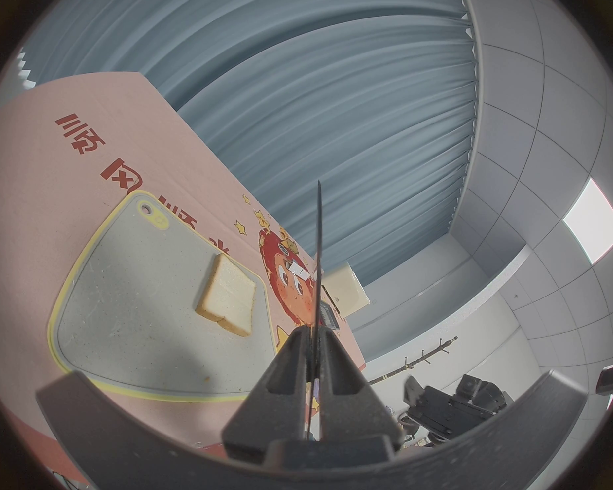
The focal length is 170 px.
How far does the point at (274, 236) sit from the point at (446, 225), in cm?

It's about 318.1 centimeters.

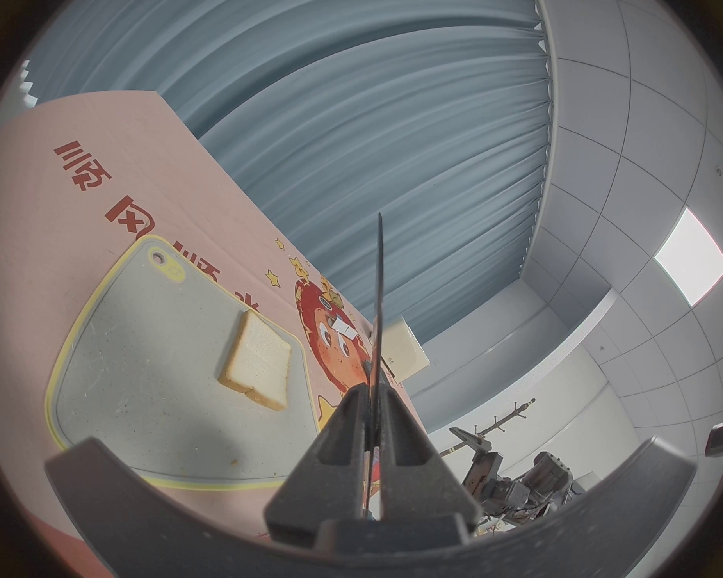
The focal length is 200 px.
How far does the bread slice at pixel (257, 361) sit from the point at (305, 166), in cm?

It's about 95.1 centimeters.

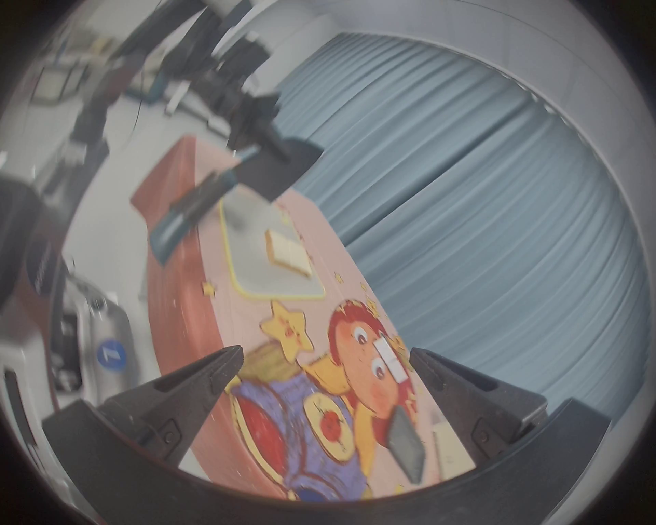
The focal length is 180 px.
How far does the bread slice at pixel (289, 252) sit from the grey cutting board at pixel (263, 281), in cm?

It's about 8.8 centimeters.

